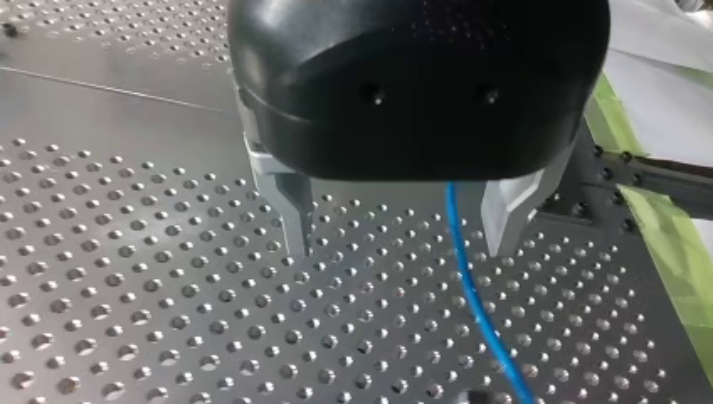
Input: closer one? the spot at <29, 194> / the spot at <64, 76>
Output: the spot at <29, 194>
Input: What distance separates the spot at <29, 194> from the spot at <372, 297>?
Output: 21.3 cm
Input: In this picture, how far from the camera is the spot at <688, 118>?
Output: 55.1 cm
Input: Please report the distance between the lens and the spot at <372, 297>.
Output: 30.9 cm
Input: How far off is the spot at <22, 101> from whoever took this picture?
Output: 35.1 cm
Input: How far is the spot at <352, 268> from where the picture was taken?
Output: 32.1 cm
